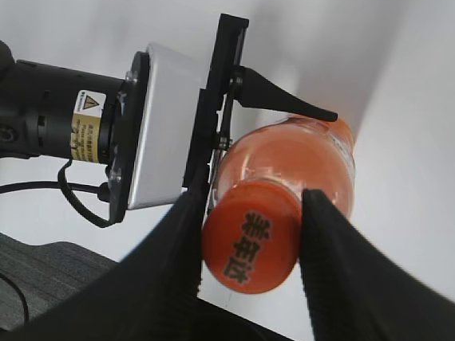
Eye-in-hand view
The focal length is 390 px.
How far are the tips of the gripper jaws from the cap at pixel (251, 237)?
1.1 centimeters

